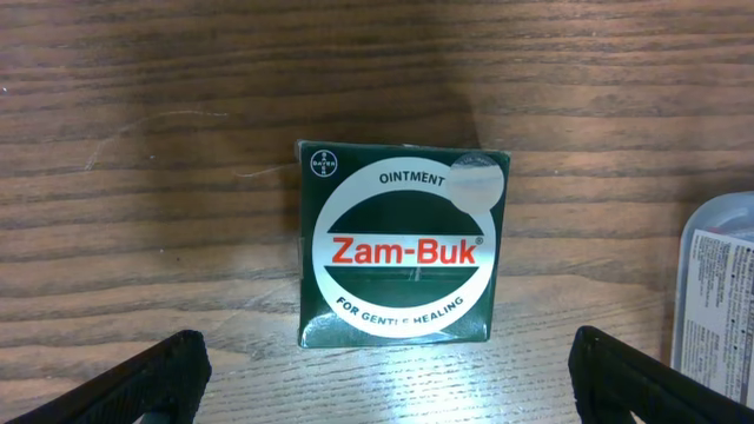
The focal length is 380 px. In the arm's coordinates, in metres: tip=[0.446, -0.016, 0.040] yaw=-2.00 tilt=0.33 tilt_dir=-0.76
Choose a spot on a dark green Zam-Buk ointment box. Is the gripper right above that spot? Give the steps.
Dark green Zam-Buk ointment box: at (402, 245)
Going straight down, the gripper lands at: (369, 315)
Error right in the image ≈ 0.009 m
Error up in the image ≈ 0.022 m
Image right, in the arm's axes = (cos(yaw), sin(yaw)) = (cos(-2.00), sin(-2.00)) = (-0.416, -0.909)
Image up, in the arm's axes = (-sin(yaw), cos(yaw)) = (0.909, -0.416)
Move = error right × image right + error up × image up = 0.009 × (-0.416, -0.909) + 0.022 × (0.909, -0.416) = (0.016, -0.017) m
Target = tip + move = (0.446, -0.016) + (0.016, -0.017) = (0.462, -0.033) m
Length of the move = √(0.016² + (-0.017)²) = 0.023 m
Lined up (within 0.02 m)? 0.023 ≥ 0.02, so no
